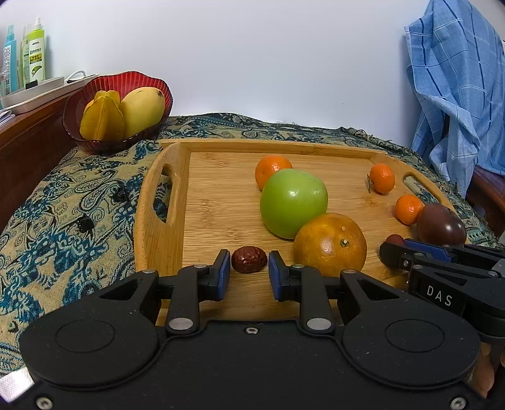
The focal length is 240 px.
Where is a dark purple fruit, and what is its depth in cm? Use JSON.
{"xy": [248, 259], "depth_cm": 16.5}
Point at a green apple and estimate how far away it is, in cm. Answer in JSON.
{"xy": [293, 197], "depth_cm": 18.1}
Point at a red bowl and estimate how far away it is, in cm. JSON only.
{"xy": [127, 81], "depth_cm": 41.8}
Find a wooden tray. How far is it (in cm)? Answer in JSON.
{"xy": [214, 197], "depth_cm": 24.7}
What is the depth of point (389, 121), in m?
0.66
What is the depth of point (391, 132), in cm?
68.6
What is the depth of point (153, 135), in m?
0.37
